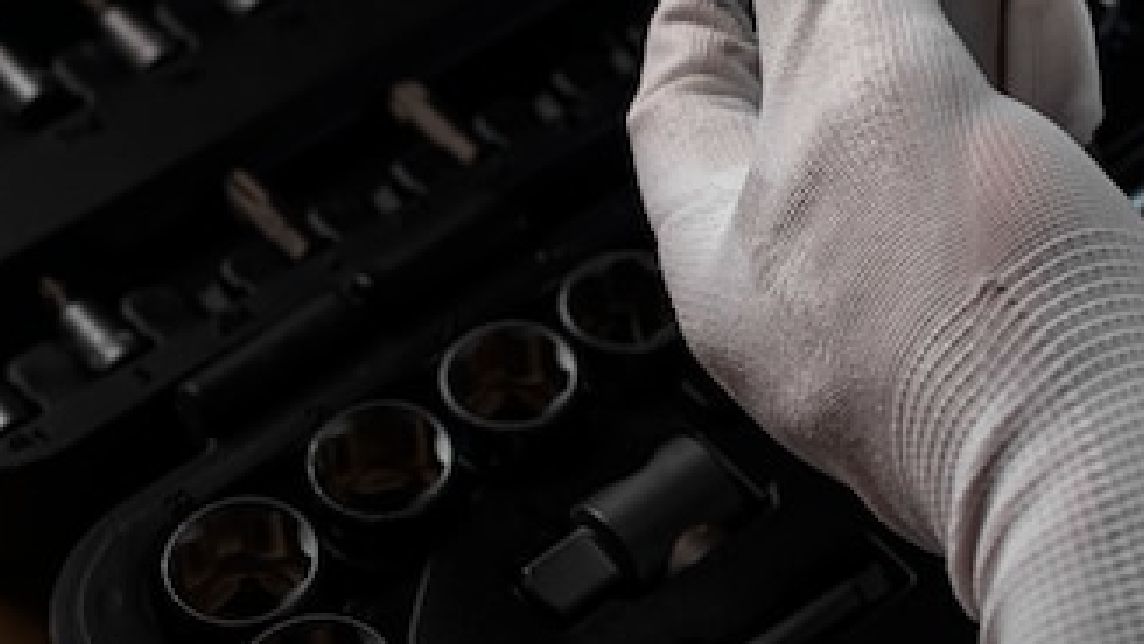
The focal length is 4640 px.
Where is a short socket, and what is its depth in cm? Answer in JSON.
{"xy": [239, 561], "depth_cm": 91.6}
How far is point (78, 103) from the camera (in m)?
1.006
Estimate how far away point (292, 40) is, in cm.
101.0
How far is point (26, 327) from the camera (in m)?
0.969
